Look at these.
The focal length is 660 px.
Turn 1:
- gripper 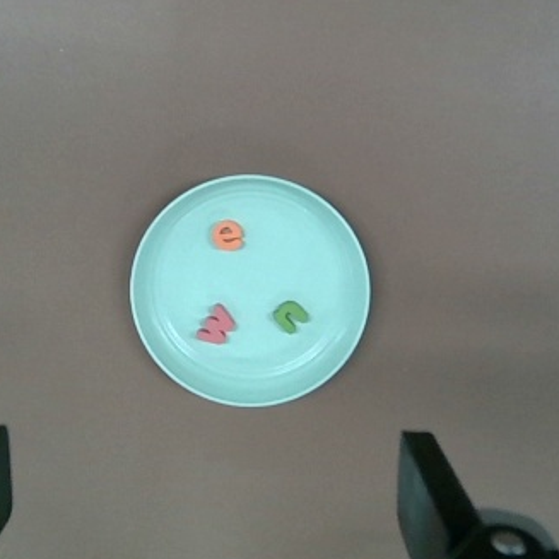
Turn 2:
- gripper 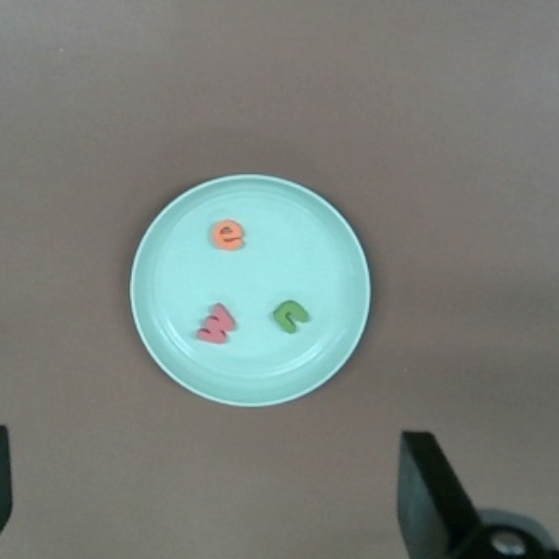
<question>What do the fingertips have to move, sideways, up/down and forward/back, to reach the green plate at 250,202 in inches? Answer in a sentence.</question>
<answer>Expressed in the hand's own frame, the displacement to the green plate at 250,202 is 0 inches to the right, 1 inch up and 16 inches forward.</answer>
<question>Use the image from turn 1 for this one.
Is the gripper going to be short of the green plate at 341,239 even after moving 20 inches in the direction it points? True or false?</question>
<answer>false</answer>
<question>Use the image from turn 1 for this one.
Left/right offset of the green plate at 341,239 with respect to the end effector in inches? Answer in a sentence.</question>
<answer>For the fingers to line up with the green plate at 341,239, the hand should shift 3 inches to the right.</answer>
